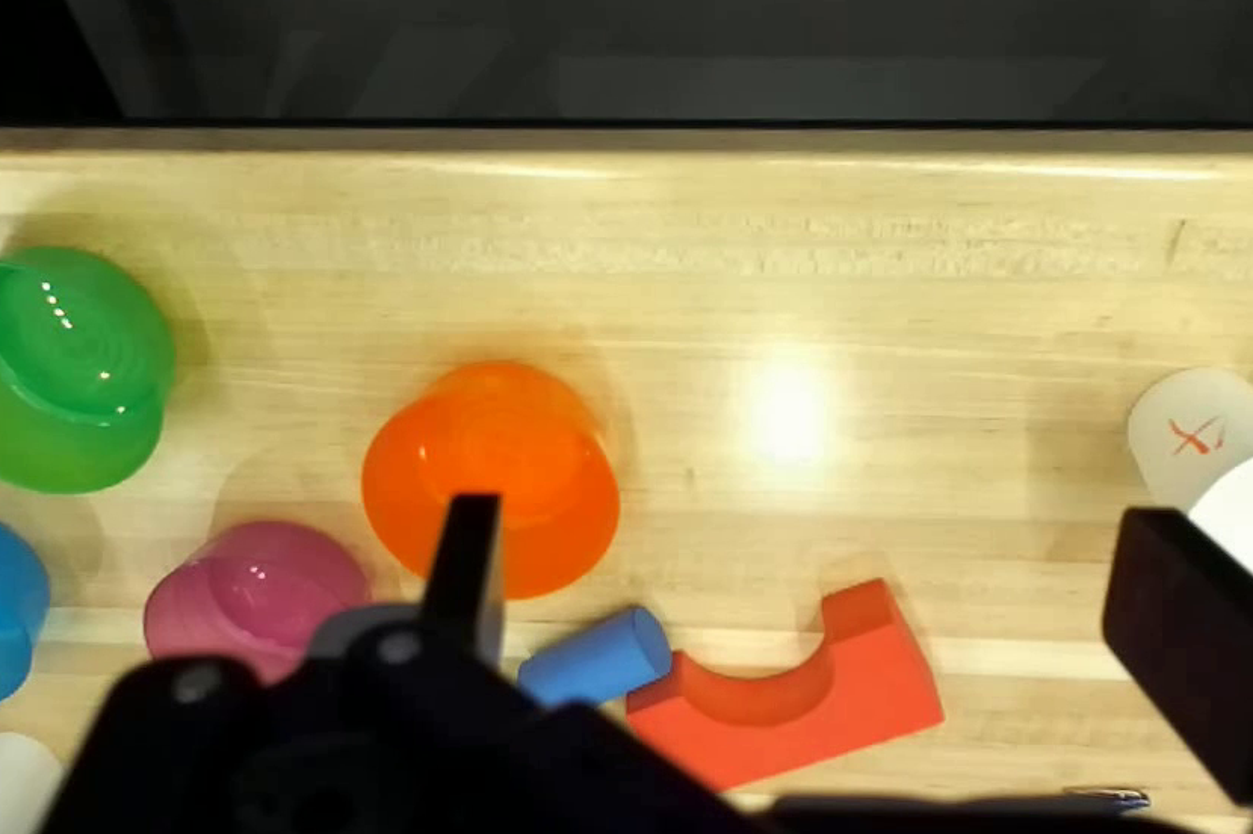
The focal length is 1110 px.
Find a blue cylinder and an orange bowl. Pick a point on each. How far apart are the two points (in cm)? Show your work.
Blue cylinder: at (594, 656), depth ~ 56.9 cm
Orange bowl: at (499, 434), depth ~ 53.4 cm
Offset across the image ~ 12.3 cm
Depth offset = 56.9 - 53.4 = 3.5 cm
Distance = sqrt(offset across the image**2 + depth offset**2) = sqrt(12.3**2 + 3.5**2) = 12.8 cm
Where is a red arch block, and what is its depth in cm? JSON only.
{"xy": [871, 697], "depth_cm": 56.2}
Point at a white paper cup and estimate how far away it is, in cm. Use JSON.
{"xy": [1203, 434], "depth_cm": 45.3}
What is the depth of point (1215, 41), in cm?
134.2
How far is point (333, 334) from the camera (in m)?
0.516
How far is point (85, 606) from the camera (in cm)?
61.5
